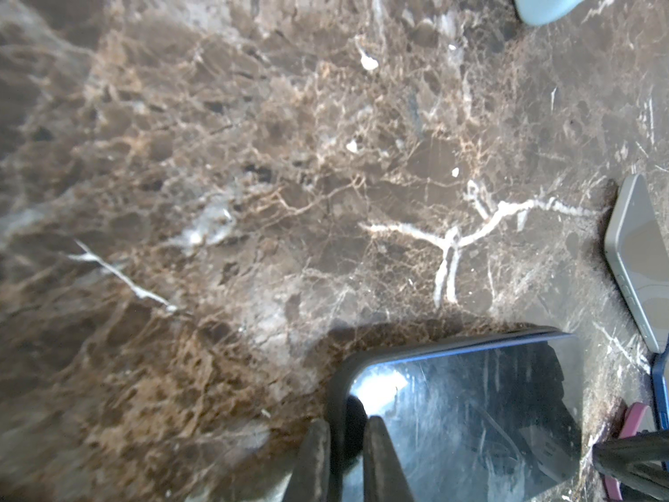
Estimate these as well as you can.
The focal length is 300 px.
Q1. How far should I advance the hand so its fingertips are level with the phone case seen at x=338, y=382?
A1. Approximately 7 millimetres.

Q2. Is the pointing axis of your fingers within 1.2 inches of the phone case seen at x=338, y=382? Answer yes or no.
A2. Yes.

